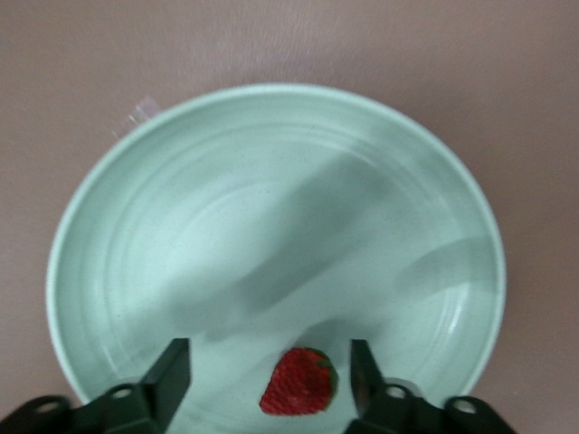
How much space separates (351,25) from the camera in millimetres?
145

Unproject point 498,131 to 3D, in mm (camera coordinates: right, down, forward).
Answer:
(96, -42, 162)

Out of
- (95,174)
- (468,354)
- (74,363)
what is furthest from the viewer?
(468,354)

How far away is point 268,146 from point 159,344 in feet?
0.351

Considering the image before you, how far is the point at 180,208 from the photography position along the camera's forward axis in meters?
0.153

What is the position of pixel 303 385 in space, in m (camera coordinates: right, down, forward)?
(0.005, 0.076, 0.162)

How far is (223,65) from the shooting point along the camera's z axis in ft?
0.478

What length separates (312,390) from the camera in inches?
6.38

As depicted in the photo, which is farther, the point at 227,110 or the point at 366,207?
the point at 366,207

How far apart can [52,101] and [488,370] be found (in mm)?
256

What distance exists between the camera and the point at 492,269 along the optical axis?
15.6cm

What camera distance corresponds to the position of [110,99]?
146 mm

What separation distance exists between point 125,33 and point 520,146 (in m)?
0.181

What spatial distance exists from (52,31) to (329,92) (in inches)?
4.43

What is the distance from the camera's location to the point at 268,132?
0.144 metres

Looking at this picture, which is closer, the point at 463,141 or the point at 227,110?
the point at 227,110

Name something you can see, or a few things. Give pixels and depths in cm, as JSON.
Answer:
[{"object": "plate", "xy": [271, 208], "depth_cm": 15.8}]

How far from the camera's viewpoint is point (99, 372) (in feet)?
0.515
